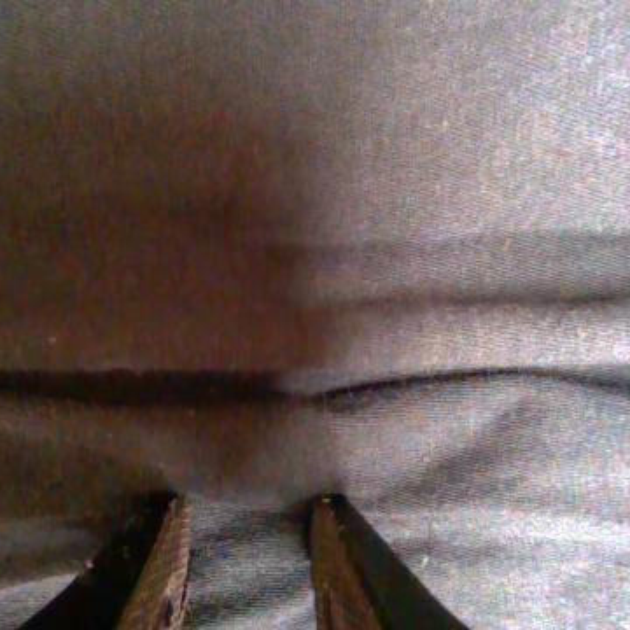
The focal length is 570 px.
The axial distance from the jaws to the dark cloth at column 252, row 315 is 0.006 meters.
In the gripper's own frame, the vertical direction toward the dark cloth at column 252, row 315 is up.
